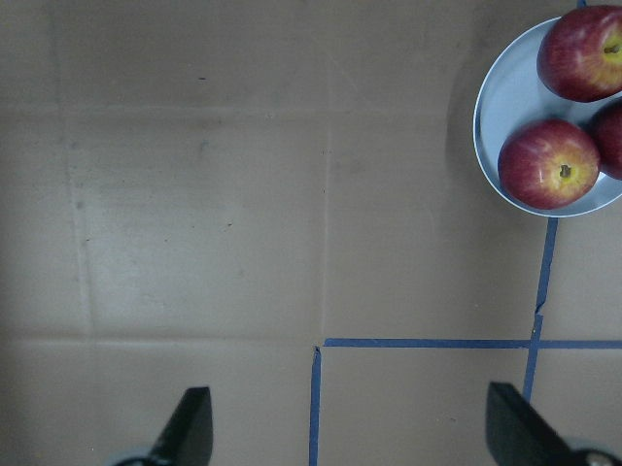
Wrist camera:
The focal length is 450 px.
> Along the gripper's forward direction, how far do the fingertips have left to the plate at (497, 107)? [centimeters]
28.3 centimeters
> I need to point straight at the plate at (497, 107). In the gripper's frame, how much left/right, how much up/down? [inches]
6.3 inches right, 5.9 inches up
